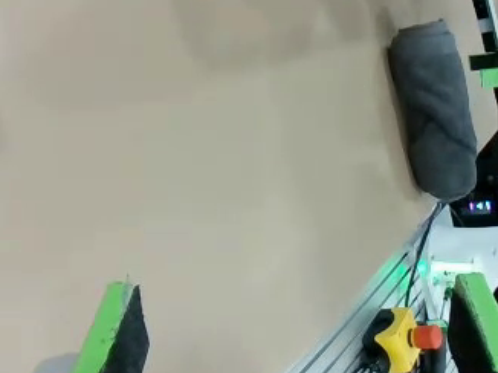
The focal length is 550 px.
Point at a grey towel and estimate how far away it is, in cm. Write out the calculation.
Position in the image: (433, 107)
Endpoints: (417, 24), (453, 201)
Span in pixels = sqrt((453 - 417)^2 + (201 - 24)^2) = 181 px
True span ≈ 21.2 cm
Depth = focal length * true span / span in pixels = 550 * 21.2 / 181 = 64.4 cm
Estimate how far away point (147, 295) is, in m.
0.295
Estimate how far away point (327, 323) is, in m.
0.443
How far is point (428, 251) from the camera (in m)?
0.999
